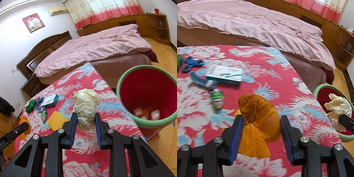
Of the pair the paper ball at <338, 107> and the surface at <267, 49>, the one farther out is the surface at <267, 49>.
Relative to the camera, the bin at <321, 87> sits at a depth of 0.402 m.
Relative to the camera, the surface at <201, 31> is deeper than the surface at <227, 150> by 0.739 m.
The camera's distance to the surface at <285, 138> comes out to 0.090 m.
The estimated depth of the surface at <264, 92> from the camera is 0.290 m.
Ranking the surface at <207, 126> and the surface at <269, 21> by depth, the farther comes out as the surface at <269, 21>.
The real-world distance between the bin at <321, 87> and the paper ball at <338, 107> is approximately 0.238 m.
